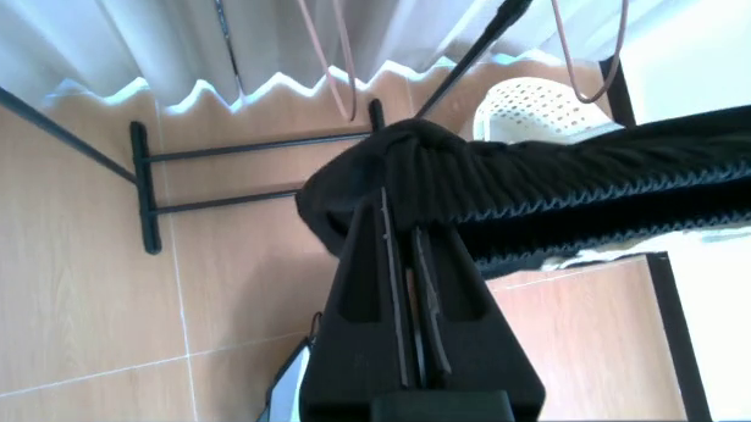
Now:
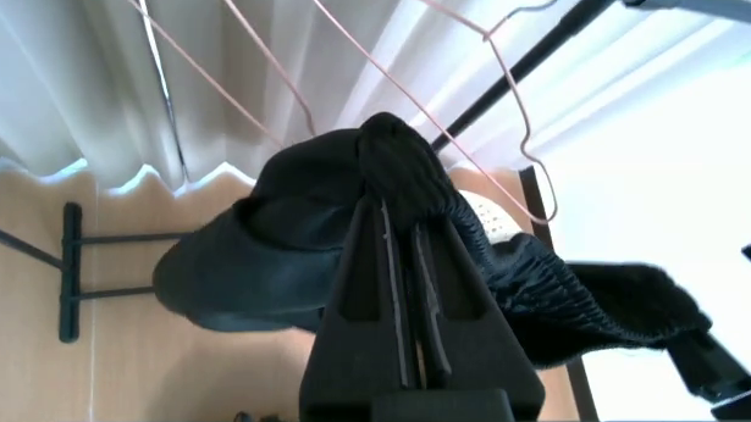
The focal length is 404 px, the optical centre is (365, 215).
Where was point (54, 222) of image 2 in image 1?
[122, 142]
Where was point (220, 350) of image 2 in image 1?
[291, 259]
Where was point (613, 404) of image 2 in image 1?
[702, 307]
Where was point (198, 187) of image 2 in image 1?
[253, 99]
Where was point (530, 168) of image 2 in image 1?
[612, 57]
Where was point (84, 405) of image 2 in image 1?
[176, 309]
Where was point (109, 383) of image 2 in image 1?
[194, 290]
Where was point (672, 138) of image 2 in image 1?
out of view
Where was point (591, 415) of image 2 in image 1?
[675, 319]
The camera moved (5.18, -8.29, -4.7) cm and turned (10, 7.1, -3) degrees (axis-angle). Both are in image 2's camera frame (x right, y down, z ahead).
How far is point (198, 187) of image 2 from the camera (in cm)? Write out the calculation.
In image 1: (253, 99)
Lens distortion: small
Corrected for the turn = (253, 99) rotated by (-10, -7.1, 3) degrees = (206, 162)
Parallax in y = 162 − 187 = -25 px
Pixels from centre = 162 − 215 = -53 px
Depth = (focal length × move down − pixels from centre × move ahead) ÷ parallax = (404 × (-8.29) − (-53) × (-4.7)) ÷ (-25) = (-3349.16 − 249.1) ÷ (-25) = -3598.26 ÷ (-25) = 143.9 cm
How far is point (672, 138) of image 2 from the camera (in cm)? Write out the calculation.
In image 1: out of view, so can't triangulate
Depth ≈ 130.2 cm
